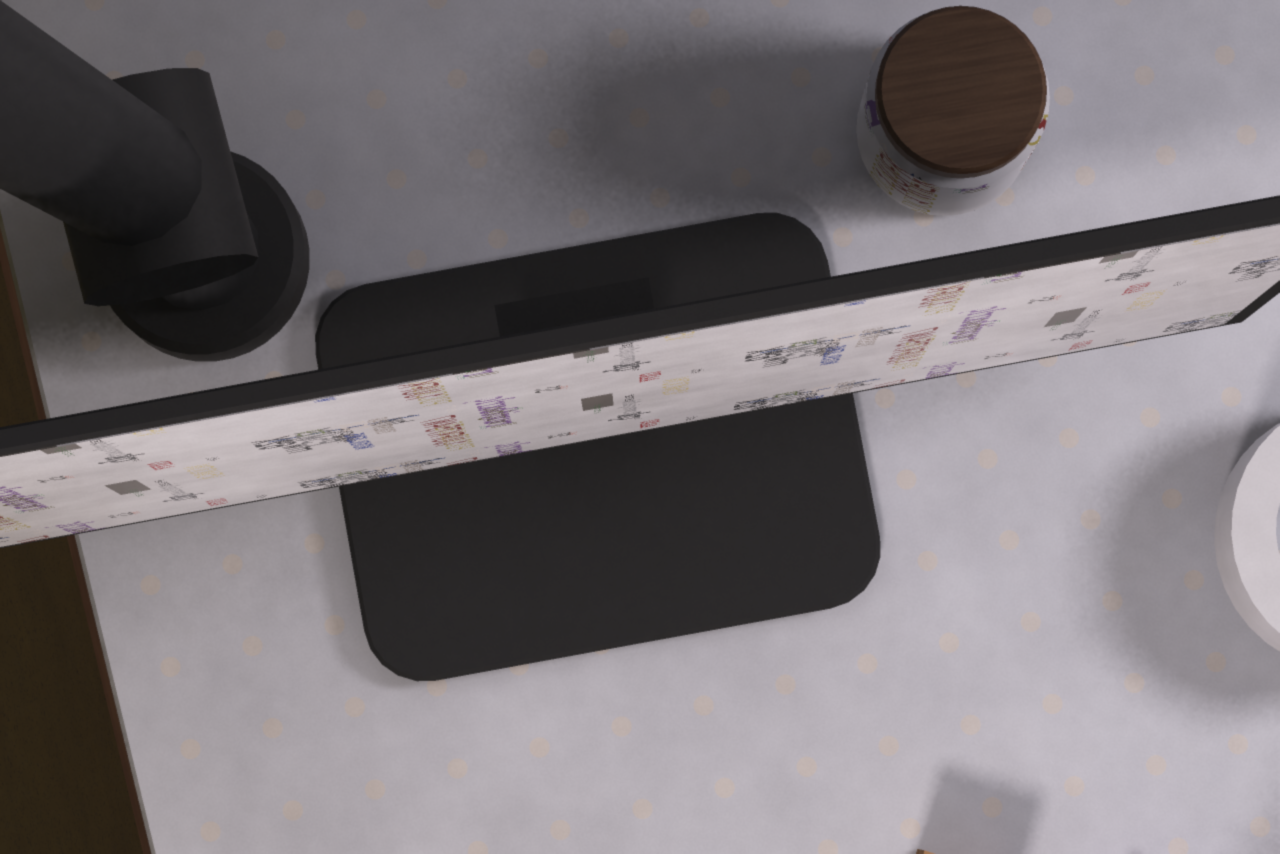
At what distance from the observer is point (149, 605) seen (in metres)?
1.61

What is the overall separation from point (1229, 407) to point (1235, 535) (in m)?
0.07

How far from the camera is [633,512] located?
1602 millimetres

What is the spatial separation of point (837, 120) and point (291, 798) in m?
0.37

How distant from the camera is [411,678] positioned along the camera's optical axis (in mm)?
1598

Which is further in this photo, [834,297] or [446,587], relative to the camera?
[446,587]

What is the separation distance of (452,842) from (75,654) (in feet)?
2.65

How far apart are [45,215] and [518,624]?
0.27m

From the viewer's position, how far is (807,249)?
5.291ft

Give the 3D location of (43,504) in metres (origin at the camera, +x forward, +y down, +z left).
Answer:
(1.389, 0.028, 0.217)

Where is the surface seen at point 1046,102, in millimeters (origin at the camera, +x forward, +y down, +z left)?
(1546, -131, -165)

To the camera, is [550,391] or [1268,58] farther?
[1268,58]

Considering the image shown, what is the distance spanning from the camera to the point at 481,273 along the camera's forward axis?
1.61 metres

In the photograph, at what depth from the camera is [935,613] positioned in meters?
1.61

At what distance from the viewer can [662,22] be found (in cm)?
163.2

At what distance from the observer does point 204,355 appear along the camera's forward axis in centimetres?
159.2

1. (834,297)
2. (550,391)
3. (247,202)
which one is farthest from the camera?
(247,202)
